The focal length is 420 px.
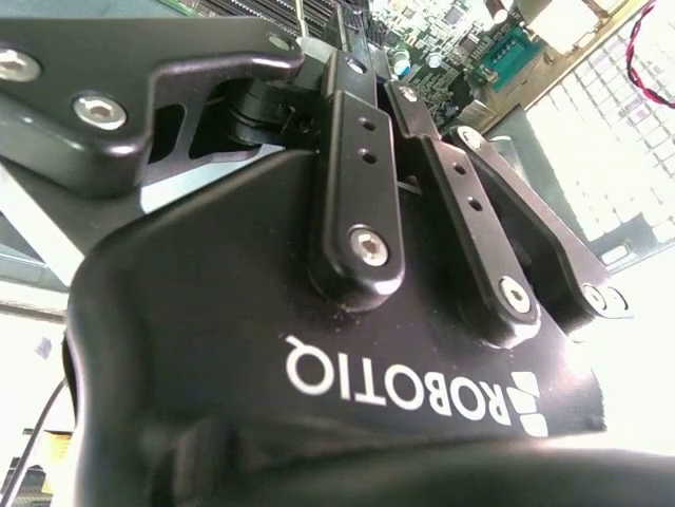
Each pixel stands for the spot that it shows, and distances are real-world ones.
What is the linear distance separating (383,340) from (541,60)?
0.174 metres

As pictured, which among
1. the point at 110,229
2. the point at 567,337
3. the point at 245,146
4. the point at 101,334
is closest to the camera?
the point at 101,334

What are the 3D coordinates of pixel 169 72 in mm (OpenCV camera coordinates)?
(-40, -43, 99)

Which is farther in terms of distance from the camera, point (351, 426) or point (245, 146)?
point (245, 146)

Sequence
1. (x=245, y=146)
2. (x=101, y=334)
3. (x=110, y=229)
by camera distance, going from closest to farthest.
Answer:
1. (x=101, y=334)
2. (x=110, y=229)
3. (x=245, y=146)

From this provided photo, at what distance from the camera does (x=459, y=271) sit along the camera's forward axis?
97 mm

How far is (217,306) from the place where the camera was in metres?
0.070

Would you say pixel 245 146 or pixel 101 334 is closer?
pixel 101 334

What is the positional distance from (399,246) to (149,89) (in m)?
0.065

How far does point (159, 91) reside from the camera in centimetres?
9.9

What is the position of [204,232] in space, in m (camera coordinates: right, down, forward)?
(-0.024, -0.004, 0.078)

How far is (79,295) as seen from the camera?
0.066 m

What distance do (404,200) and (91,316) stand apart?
3.16 inches

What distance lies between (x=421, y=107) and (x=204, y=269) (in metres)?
0.111

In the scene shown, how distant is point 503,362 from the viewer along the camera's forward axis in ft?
0.296

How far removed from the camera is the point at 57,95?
80 mm

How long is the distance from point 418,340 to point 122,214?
0.221ft

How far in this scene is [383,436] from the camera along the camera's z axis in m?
0.068

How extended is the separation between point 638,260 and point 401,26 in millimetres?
140

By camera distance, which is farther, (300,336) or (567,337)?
(567,337)

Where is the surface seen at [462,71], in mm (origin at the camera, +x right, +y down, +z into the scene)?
(65, -92, 212)

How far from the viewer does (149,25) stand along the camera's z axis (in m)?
0.105

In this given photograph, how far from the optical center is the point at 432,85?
21.8 centimetres
